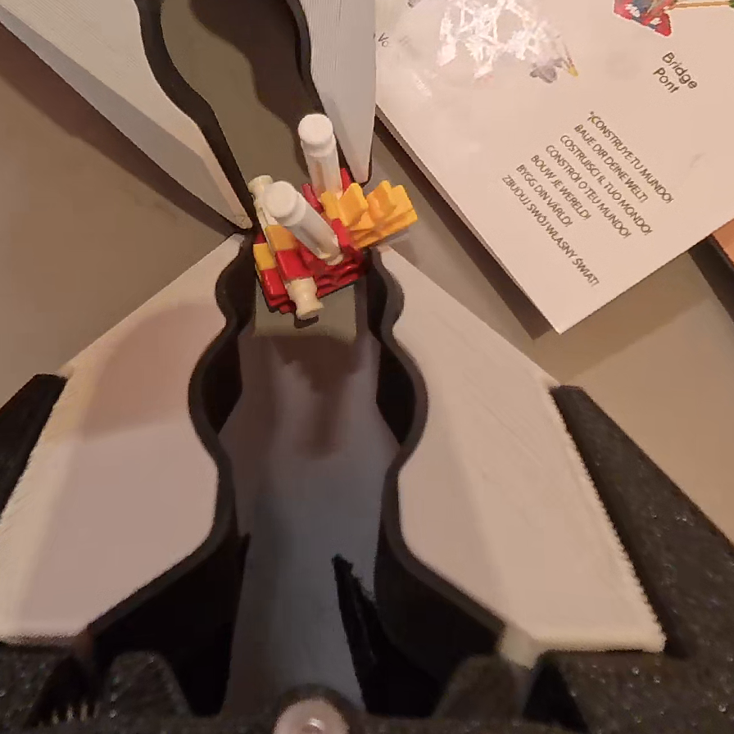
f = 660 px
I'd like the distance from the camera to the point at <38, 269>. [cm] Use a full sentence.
From the lens, the point at <38, 269> is about 16.2cm away.
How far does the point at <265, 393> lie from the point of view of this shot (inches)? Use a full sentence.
Looking through the camera, the point at <265, 393> is about 6.1in away.
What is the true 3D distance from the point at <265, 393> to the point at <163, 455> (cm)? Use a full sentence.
The point at <265, 393> and the point at <163, 455> are 7.4cm apart.
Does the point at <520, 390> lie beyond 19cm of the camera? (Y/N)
N
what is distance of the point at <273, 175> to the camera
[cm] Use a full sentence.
The point at <273, 175> has a depth from the camera of 16.3cm.
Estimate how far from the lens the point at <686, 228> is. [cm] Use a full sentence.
The point at <686, 228> has a depth from the camera of 14.0cm.
